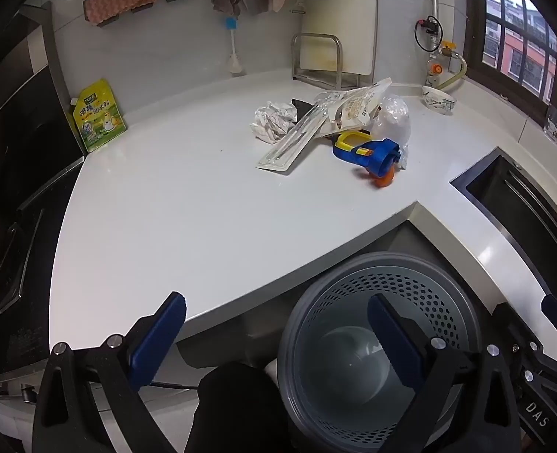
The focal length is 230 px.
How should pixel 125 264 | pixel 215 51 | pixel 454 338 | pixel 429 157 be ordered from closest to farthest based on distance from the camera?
pixel 125 264 < pixel 454 338 < pixel 429 157 < pixel 215 51

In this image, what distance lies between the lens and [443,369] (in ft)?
0.155

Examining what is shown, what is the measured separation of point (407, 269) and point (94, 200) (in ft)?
1.607

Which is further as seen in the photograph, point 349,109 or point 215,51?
point 215,51

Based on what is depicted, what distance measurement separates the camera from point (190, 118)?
45.0 centimetres

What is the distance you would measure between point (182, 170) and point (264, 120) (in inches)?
5.56

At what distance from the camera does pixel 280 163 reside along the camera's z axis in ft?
0.940

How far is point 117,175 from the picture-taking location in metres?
0.319

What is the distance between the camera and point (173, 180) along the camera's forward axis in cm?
28.9

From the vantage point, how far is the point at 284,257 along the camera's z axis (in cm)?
20.3

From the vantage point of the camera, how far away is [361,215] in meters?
0.232

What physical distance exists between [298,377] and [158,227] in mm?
226

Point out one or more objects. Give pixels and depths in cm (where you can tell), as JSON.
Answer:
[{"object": "grey perforated bin", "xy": [406, 290], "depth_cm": 29.9}, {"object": "clear plastic bag", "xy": [393, 120]}, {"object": "dark stove", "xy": [11, 242]}, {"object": "printed snack bag", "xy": [355, 105], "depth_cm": 27.4}, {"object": "white counter", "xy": [188, 205], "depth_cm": 25.4}, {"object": "green pouch", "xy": [98, 116], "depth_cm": 39.6}]

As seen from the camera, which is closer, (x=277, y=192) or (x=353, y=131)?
(x=277, y=192)

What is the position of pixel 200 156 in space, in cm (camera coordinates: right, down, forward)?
(-12.1, -11.0, 32.6)

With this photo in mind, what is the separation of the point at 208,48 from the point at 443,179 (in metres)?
0.629

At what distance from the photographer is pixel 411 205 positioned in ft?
0.809

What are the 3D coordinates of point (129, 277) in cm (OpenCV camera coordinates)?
(-15.2, 5.1, 19.1)
